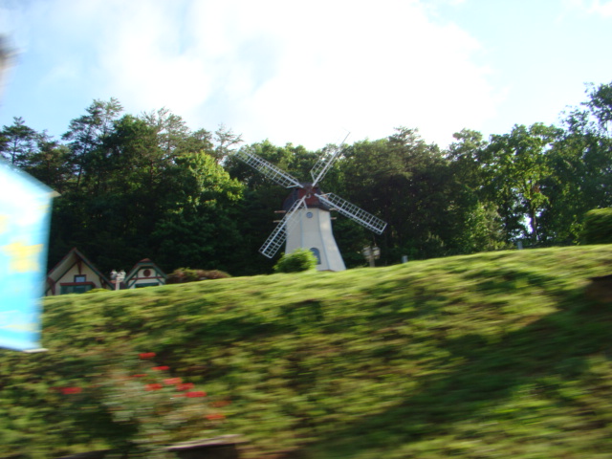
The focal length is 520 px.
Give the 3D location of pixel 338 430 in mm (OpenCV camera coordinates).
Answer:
(247, 1555, 4039)

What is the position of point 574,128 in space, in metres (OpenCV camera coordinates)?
(23.43, -8.81, 45.69)

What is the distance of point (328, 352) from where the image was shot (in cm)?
513

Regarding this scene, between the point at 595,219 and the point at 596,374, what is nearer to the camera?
the point at 596,374

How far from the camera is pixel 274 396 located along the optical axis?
4.67m

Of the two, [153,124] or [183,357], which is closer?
[183,357]

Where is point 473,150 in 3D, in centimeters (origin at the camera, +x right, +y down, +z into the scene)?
(1601, -753, 4991)

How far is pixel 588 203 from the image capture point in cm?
4138

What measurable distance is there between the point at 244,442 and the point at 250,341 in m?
1.60

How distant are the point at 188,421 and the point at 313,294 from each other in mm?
2510

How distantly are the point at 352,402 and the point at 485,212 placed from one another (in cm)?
5030

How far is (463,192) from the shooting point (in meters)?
48.8

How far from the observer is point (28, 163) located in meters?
56.4

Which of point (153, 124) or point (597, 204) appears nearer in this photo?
point (597, 204)

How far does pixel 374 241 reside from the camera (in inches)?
1991

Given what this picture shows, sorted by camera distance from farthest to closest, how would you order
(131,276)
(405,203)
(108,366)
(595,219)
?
(405,203) → (131,276) → (595,219) → (108,366)

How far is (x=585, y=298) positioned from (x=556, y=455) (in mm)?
2212

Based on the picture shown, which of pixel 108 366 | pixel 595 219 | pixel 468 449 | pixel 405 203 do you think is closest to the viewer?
pixel 468 449

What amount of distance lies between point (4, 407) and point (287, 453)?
3164mm

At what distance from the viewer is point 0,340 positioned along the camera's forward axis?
3.68 metres

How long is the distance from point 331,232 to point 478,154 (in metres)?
19.0

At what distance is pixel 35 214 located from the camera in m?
4.06

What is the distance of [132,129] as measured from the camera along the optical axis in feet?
175
